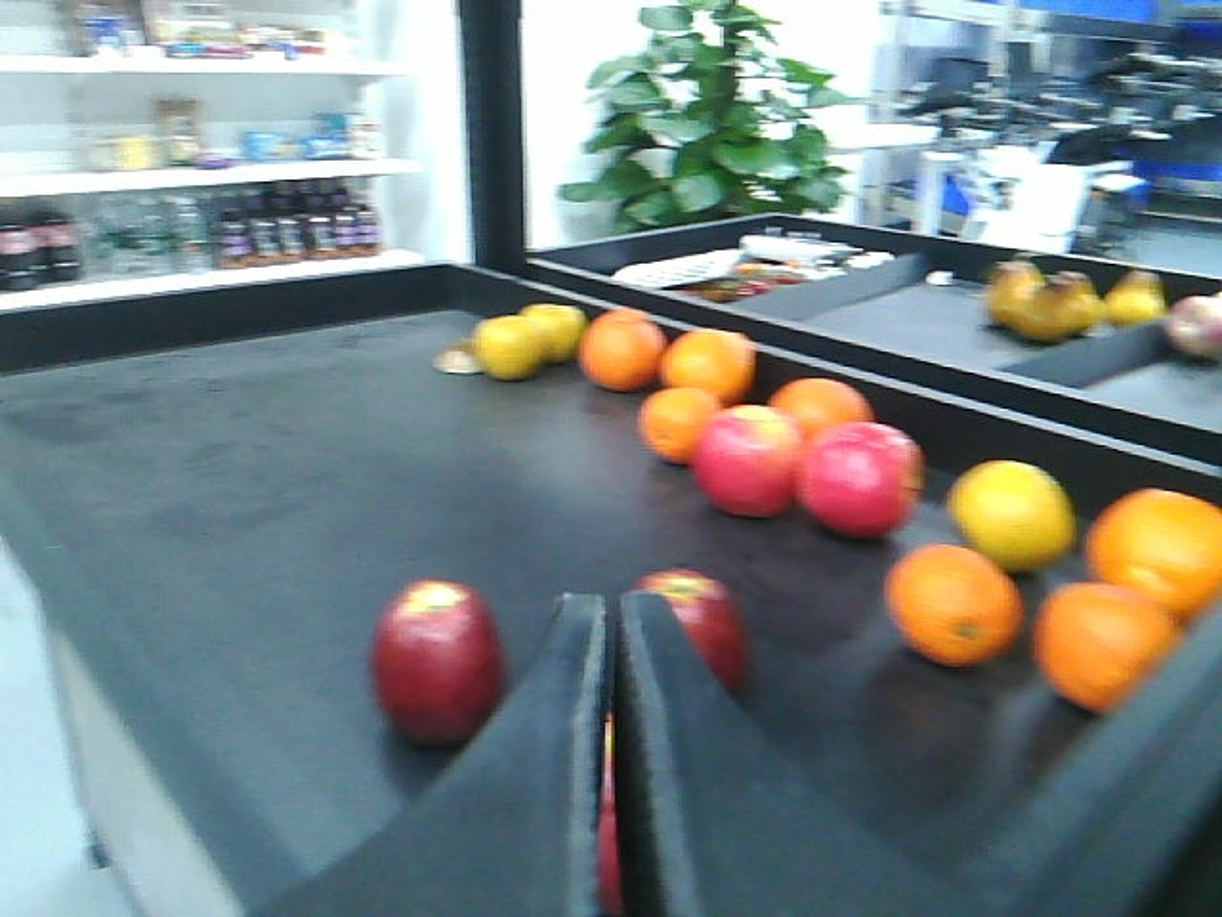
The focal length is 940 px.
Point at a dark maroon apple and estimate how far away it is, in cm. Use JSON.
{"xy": [701, 602], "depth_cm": 52.4}
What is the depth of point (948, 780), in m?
0.51
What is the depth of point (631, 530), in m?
0.78
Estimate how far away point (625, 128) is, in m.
3.02
